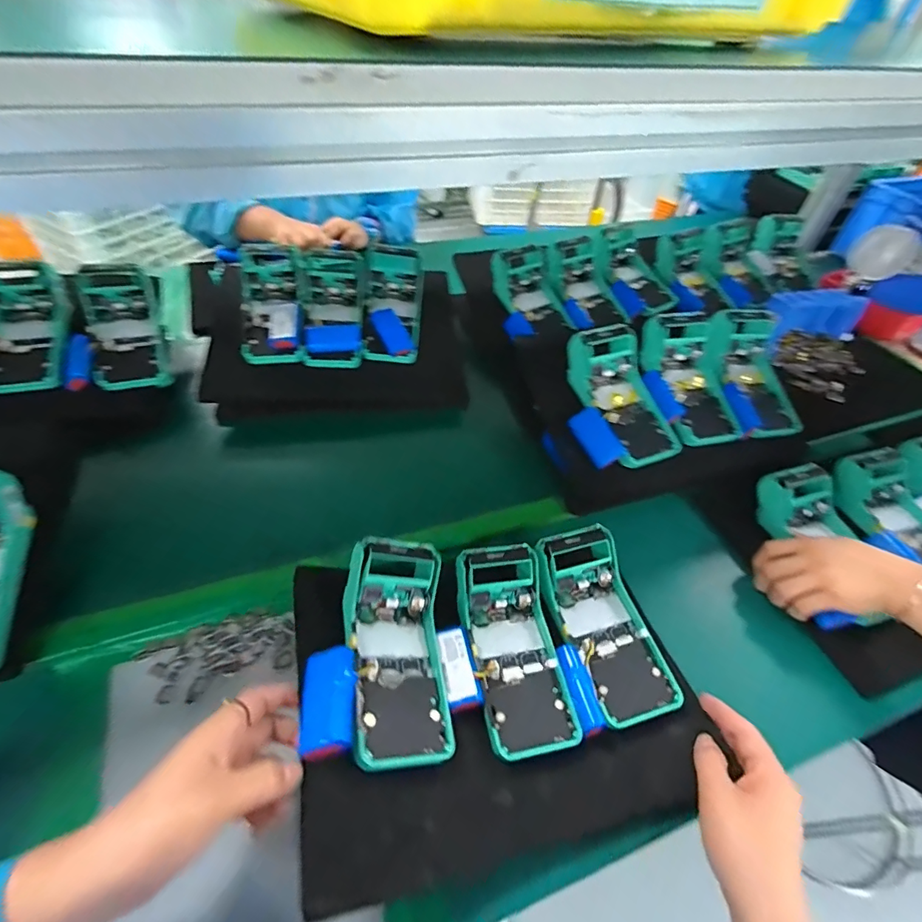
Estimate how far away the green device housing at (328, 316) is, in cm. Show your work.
Edges: (331, 249), (331, 368)
Physical size ≈ 16.4 cm
Size in pixels = 368 - 249 = 119 px
Focal length ≈ 450 px
Distance from the camera = focal length × physical size / size in pixels = 450 × 16.4 / 119 = 62.0 cm
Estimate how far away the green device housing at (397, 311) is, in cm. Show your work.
Edges: (395, 246), (393, 363)
Physical size ≈ 16.8 cm
Size in pixels = √((395 - 393)² + (363 - 246)²) = 117 px
Distance from the camera = focal length × physical size / size in pixels = 450 × 16.8 / 117 = 64.6 cm
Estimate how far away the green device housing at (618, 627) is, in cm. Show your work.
Edges: (560, 533), (645, 721)
Physical size ≈ 19.8 cm
Size in pixels = √((645 - 560)² + (721 - 533)²) = 206 px
Distance from the camera = focal length × physical size / size in pixels = 450 × 19.8 / 206 = 43.3 cm
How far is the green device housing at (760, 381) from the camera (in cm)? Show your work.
Edges: (735, 310), (768, 437)
Physical size ≈ 17.1 cm
Size in pixels = √((768 - 735)² + (437 - 310)²) = 131 px
Distance from the camera = focal length × physical size / size in pixels = 450 × 17.1 / 131 = 58.7 cm
